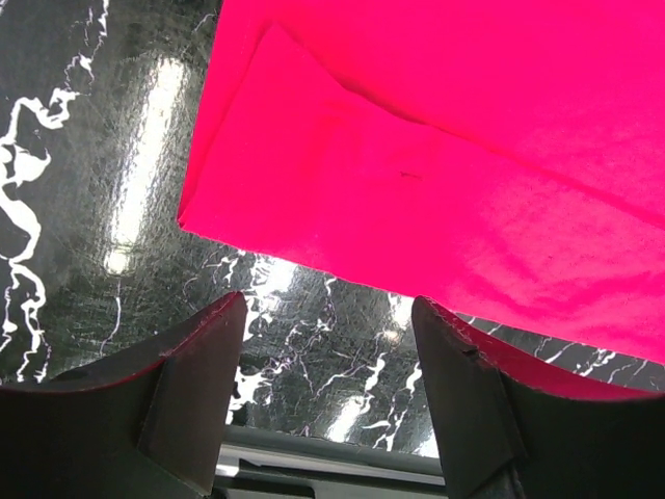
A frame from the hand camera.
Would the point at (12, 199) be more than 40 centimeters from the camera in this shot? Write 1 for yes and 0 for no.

0

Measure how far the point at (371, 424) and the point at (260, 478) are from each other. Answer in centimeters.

Approximately 10.0 centimeters.

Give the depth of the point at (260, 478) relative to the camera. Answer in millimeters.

Approximately 323 millimeters.

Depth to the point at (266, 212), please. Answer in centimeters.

Approximately 22.5 centimeters.

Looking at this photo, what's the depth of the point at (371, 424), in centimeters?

Approximately 32.2 centimeters.

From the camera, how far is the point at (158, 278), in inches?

Approximately 9.3 inches.

